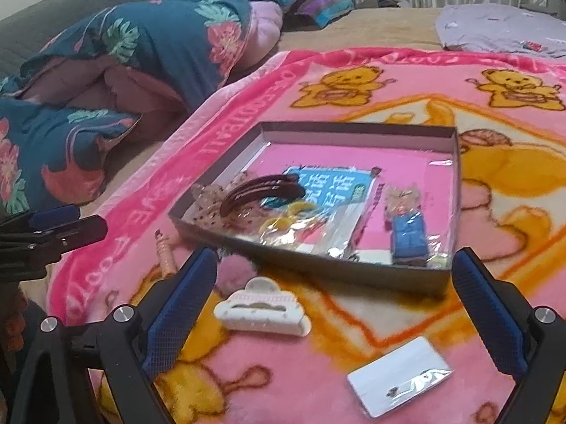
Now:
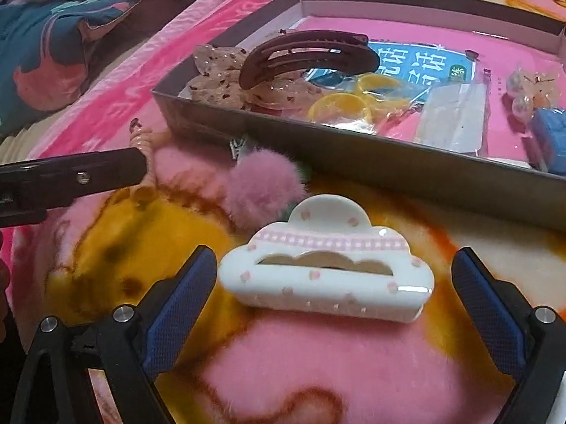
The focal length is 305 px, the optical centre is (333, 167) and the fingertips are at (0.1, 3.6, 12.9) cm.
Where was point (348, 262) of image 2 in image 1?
[269, 306]
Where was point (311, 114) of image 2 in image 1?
[260, 231]
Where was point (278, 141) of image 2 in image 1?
[241, 249]
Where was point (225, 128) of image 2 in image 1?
[213, 240]
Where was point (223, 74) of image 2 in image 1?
[210, 207]
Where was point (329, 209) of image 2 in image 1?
[261, 283]
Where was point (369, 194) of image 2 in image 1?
[291, 275]
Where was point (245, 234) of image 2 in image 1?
[226, 296]
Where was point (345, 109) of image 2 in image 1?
[278, 228]
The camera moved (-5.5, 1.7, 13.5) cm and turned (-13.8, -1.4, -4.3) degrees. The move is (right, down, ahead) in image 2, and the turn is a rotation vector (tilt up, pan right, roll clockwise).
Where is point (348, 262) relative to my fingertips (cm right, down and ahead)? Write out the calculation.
In image 1: (269, 306)
Lens distortion: too large to triangulate
Depth by eye ≈ 10.2 cm
Right of the camera = (x - centre x) * depth / focal length = (348 - 333) * 10.2 / 305 = 0.5 cm
Down from the camera = (y - centre y) * depth / focal length = (262 - 167) * 10.2 / 305 = 3.2 cm
Offset = (right, down, depth) - fingertips = (0.5, 3.2, 10.2) - (0.1, 3.6, 12.9) = (0.4, -0.4, -2.7) cm
Would closing now pinch that exact spot? maybe
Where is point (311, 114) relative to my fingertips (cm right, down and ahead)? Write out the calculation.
In image 1: (260, 231)
Lens distortion: too large to triangulate
Depth by eye ≈ 17.3 cm
Right of the camera = (x - centre x) * depth / focal length = (311 - 333) * 17.3 / 305 = -1.2 cm
Down from the camera = (y - centre y) * depth / focal length = (114 - 167) * 17.3 / 305 = -3.0 cm
Offset = (right, down, depth) - fingertips = (-1.2, -3.0, 17.3) - (0.1, 3.6, 12.9) = (-1.3, -6.6, 4.4) cm
Would closing now pinch that exact spot? no
